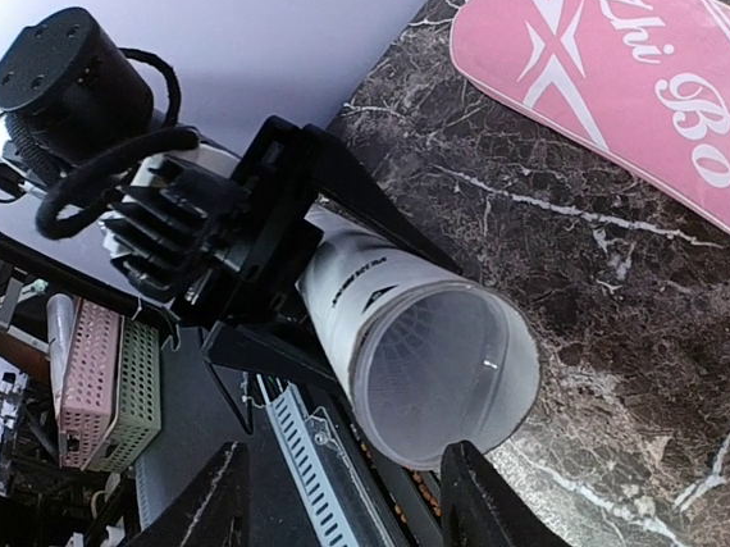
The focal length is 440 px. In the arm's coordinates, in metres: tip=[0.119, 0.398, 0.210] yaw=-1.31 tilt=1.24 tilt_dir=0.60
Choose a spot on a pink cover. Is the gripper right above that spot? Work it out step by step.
Pink cover: pixel (605, 50)
Going straight down, the gripper lands at: (582, 478)
Offset right in the picture ≈ 0.135 m
Offset up in the picture ≈ 0.313 m
Picture right, in the arm's axes = (cos(yaw), sin(yaw)) = (cos(-1.31), sin(-1.31)) = (0.258, -0.966)
Picture up, in the arm's axes = (-sin(yaw), cos(yaw)) = (0.966, 0.258)
Move = offset right × picture right + offset up × picture up = 0.135 × (0.258, -0.966) + 0.313 × (0.966, 0.258) = (0.337, -0.050) m
Target = tip + move = (0.119, 0.398) + (0.337, -0.050) = (0.456, 0.348) m
Length of the move = √(0.337² + (-0.050)²) = 0.341 m
Lined up (within 0.02 m)? 0.341 ≥ 0.02, so no
